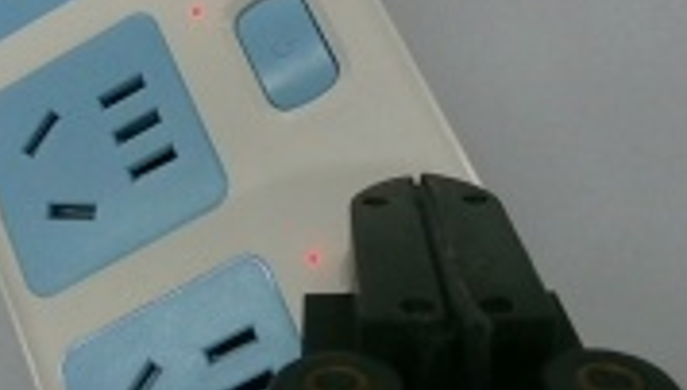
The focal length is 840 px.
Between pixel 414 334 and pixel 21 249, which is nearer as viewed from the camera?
pixel 414 334

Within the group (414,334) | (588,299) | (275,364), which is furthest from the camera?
(588,299)

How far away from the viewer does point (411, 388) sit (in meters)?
0.078

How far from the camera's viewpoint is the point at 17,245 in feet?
0.414

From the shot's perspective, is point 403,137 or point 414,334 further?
point 403,137

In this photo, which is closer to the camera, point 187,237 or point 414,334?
point 414,334

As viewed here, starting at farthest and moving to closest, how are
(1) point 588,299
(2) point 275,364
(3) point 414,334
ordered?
(1) point 588,299
(2) point 275,364
(3) point 414,334

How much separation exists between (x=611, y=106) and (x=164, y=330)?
8.1cm

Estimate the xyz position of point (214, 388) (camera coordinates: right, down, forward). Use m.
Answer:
(-0.018, 0.026, 0.115)

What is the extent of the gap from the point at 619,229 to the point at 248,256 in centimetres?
6.1

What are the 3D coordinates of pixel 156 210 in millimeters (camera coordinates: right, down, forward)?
(-27, 2, 122)

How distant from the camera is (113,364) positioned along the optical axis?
0.119m

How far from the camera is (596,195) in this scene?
0.450 ft

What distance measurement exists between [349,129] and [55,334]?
52mm

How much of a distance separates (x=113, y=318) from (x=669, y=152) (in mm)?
91

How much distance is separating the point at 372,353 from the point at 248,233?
0.147ft

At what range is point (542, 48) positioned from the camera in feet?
0.474

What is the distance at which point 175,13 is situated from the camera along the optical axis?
12.9 cm

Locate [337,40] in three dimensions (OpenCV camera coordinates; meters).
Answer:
(-0.001, -0.022, 0.122)

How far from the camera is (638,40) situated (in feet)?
0.462

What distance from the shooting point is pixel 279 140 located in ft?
0.395

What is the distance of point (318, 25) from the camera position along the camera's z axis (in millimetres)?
123
